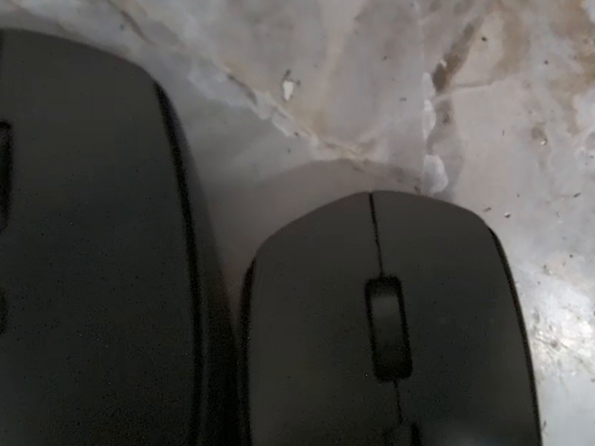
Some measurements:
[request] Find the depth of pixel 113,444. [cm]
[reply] 8.5cm
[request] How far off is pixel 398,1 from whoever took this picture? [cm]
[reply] 9.8cm
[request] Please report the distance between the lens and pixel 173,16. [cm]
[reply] 10.2cm
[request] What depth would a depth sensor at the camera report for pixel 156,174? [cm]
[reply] 8.9cm
